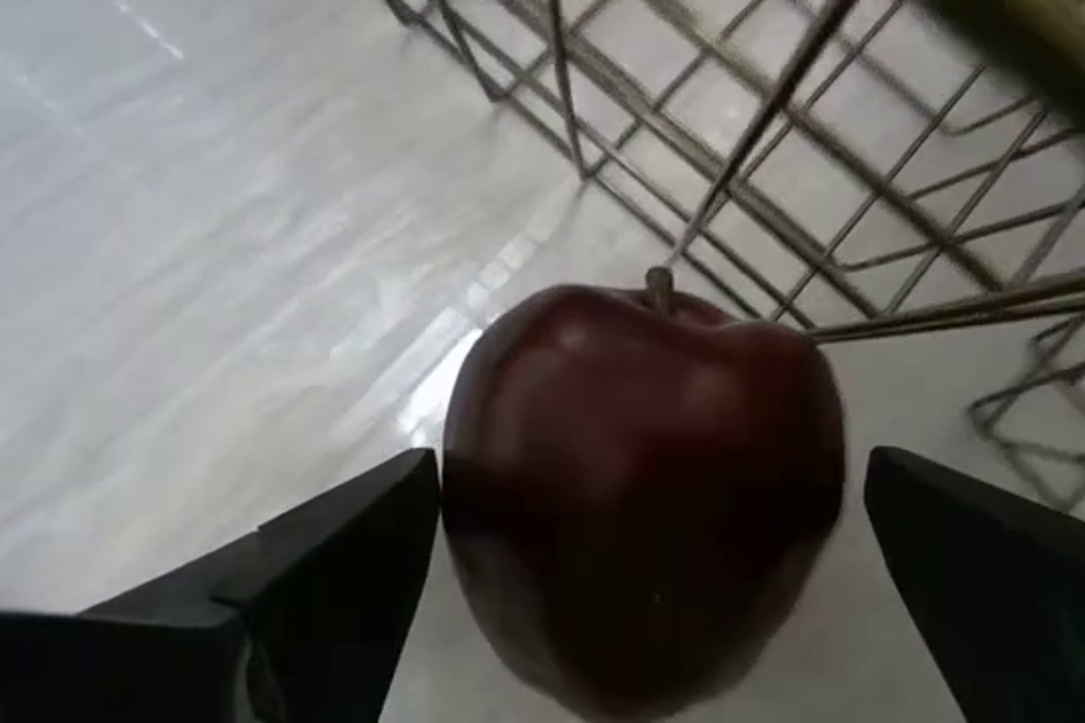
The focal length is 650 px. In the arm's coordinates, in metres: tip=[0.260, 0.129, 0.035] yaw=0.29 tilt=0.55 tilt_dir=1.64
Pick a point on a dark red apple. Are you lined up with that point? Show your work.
Dark red apple: pixel (641, 493)
Going straight down, the gripper lands at: (653, 481)
Error right in the image ~ -0.006 m
Error up in the image ~ -0.002 m
Image right, in the arm's axes = (cos(yaw), sin(yaw)) = (cos(0.29), sin(0.29)) = (0.958, 0.286)
Image up, in the arm's axes = (-sin(yaw), cos(yaw)) = (-0.286, 0.958)
Move = error right * image right + error up * image up = -0.006 * (0.958, 0.286) + (-0.002) * (-0.286, 0.958) = (-0.005, -0.004) m
Goal = tip + move = (0.260, 0.129) + (-0.005, -0.004) = (0.255, 0.125) m
Distance to move = sqrt((-0.005)**2 + (-0.004)**2) = 0.006 m
Lined up (within 0.02 m)? 0.006 < 0.02, so yes
